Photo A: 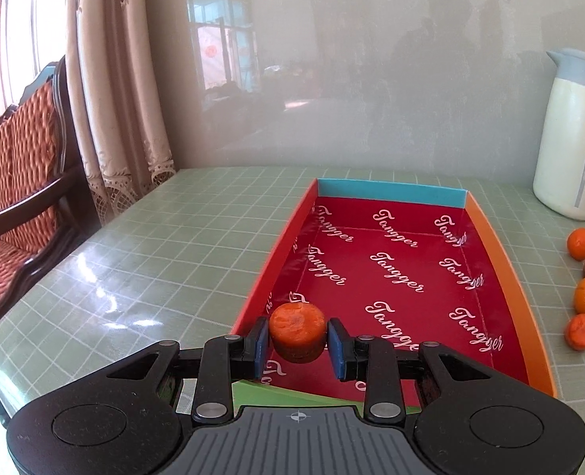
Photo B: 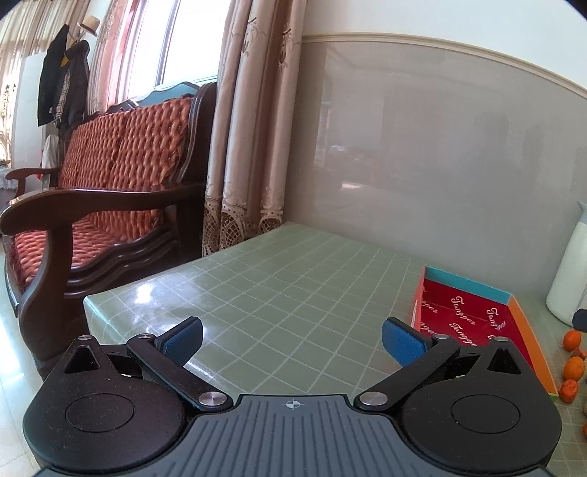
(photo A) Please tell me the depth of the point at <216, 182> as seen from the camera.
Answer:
The point at <216, 182> sits about 49.0cm away.
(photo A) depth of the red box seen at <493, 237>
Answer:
It's roughly 19.4cm from the lens.
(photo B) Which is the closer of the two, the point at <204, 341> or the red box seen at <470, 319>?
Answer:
It looks like the point at <204, 341> is nearer.
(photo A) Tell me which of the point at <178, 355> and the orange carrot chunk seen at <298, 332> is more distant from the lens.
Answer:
The orange carrot chunk seen at <298, 332> is the more distant one.
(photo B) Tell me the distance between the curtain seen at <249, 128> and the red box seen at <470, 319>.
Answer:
I'd say 60.7cm.
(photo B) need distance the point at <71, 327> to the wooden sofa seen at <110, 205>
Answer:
30.1cm or so.
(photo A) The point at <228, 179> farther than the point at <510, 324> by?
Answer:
It's 35.4cm farther away.
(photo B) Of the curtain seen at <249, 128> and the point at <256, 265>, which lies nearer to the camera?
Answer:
Closer: the point at <256, 265>
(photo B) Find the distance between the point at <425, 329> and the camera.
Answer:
32.2cm from the camera.
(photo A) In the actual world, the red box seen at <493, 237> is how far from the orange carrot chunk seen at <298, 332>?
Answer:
Close to 17.4cm.
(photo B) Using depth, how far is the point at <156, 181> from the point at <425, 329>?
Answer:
Roughly 78.2cm.
